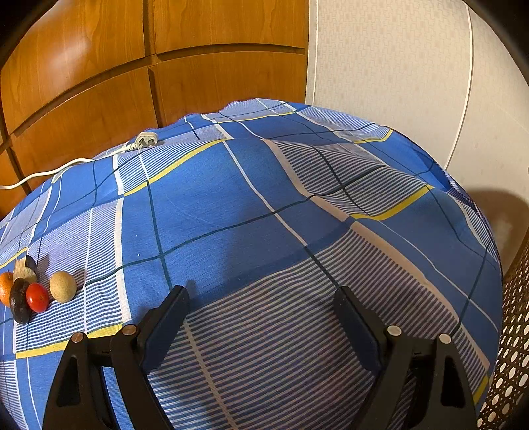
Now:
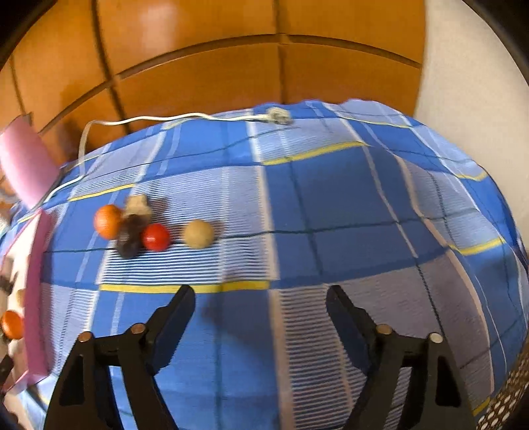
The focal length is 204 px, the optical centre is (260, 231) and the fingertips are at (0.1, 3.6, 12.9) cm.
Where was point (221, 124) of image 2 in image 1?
[93, 165]
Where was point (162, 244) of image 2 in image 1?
[40, 303]
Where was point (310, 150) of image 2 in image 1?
[169, 164]
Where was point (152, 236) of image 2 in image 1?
[30, 297]
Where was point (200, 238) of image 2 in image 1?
[60, 291]
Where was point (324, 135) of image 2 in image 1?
[187, 145]
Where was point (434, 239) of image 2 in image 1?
[330, 216]
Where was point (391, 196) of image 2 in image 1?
[263, 186]
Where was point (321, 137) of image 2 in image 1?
[183, 147]
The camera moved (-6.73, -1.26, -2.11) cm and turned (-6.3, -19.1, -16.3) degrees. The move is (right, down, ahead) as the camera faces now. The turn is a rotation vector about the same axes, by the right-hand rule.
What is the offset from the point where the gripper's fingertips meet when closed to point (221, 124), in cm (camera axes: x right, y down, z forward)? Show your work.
Same point in image 1: (93, 165)
Lens distortion: too large to triangulate
Estimated depth ≈ 28.2 cm
Right of the camera ≈ -6.0 cm
Down from the camera ≈ -16.5 cm
Offset = (right, down, depth) - fingertips = (-6.0, -16.5, 28.2) - (0.1, 3.6, 12.9) = (-6.1, -20.1, 15.3) cm
If I closed now, would that point be between the fingertips? no
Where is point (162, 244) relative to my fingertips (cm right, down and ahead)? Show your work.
Same point in image 1: (40, 303)
Lens distortion: too large to triangulate
Estimated depth ≈ 16.5 cm
Right of the camera ≈ -8.6 cm
Down from the camera ≈ 1.2 cm
Offset = (right, down, depth) - fingertips = (-8.6, 1.2, 16.5) - (0.1, 3.6, 12.9) = (-8.7, -2.4, 3.6) cm
If I closed now, would that point be between the fingertips? no
